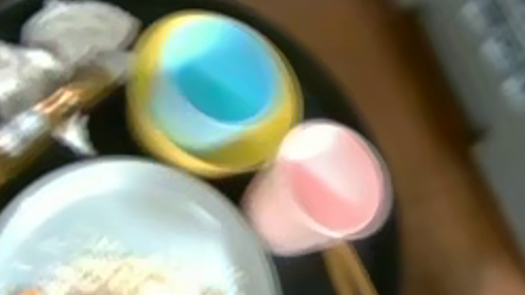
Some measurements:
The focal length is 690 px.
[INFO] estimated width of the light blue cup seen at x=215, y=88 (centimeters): 7.9
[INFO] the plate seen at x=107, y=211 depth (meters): 0.440
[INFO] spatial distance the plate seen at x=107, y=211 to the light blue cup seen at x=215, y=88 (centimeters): 10.5
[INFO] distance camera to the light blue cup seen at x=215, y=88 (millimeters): 443
